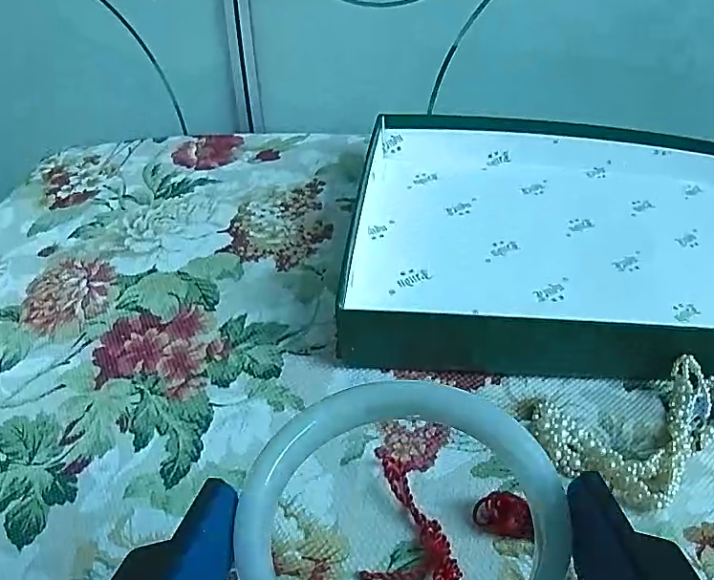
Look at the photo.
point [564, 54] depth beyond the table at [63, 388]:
16.2 centimeters
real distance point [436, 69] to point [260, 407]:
32.9 centimeters
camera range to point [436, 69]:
45.6 centimeters
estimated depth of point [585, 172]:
39.8 centimeters
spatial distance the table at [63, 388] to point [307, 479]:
13.8 centimeters
